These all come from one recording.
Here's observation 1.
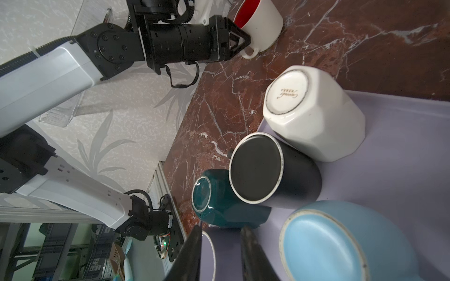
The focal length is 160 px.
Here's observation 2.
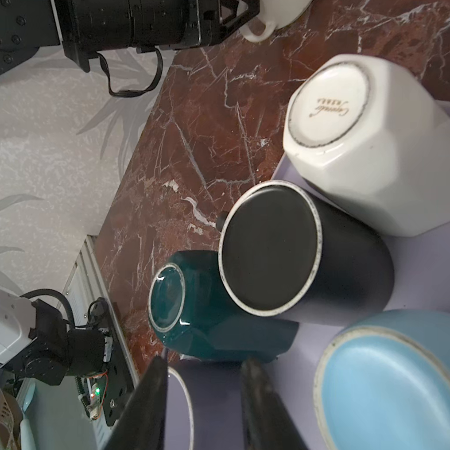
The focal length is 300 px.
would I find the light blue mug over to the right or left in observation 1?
right
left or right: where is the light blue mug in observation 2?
right
